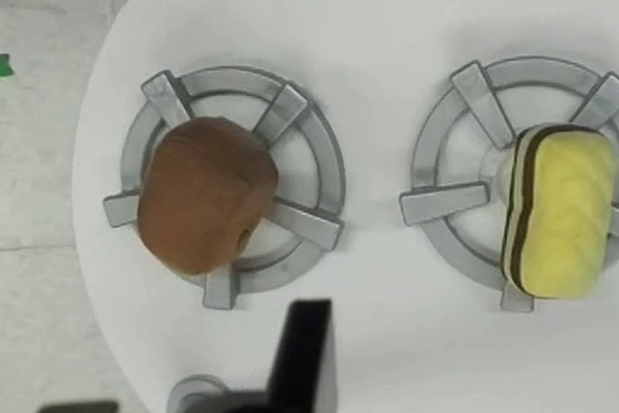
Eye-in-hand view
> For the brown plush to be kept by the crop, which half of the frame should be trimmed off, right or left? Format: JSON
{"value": "right"}
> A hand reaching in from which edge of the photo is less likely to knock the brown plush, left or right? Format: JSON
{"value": "right"}
